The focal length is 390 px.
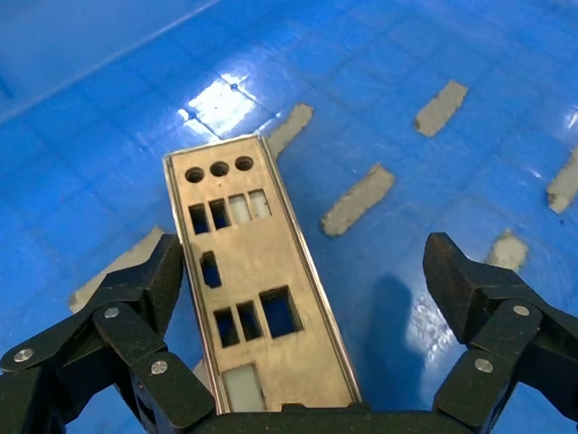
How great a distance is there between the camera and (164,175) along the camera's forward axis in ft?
0.583

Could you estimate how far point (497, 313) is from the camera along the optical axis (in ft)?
0.334

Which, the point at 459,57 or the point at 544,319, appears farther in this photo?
the point at 459,57

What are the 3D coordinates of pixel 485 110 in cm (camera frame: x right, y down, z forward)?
(10.2, -5.5, 20.8)

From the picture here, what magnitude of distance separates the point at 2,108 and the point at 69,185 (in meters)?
0.057

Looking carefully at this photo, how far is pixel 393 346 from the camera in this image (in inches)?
5.74

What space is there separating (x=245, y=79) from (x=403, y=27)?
4.07 inches

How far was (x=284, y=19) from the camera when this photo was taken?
235 millimetres

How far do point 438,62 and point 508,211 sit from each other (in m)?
0.097

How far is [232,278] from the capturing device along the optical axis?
0.142 metres

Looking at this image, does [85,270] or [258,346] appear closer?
[258,346]

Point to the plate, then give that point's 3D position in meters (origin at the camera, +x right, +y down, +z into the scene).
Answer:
[252, 271], at (-0.014, 0.020, 0.144)

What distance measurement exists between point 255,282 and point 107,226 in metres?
0.071

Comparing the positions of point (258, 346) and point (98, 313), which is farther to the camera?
point (258, 346)

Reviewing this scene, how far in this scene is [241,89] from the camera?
20.6 centimetres

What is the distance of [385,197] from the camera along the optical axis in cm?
17.8

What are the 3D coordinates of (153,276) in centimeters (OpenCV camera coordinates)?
(-4.2, 1.8, 12.1)

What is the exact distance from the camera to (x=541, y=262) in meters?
0.166
